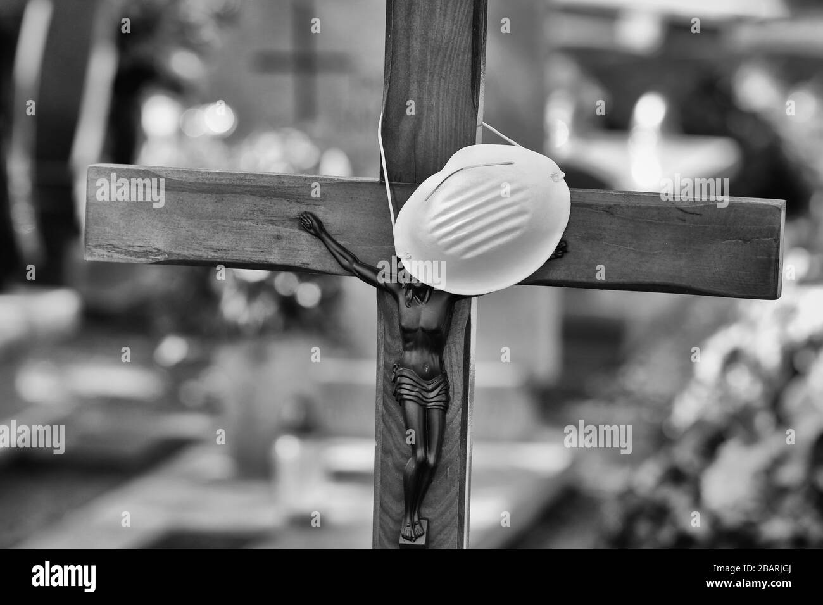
> Find the depth of the horizontal beam of cross seen at <362, 229>.
43 in.
> Find the depth of the crucifix figure seen at <411, 367>.
41 in.
> Find the depth of the white face mask.
39 in.
> Find the depth of the surface at <658, 268>.
42 in.
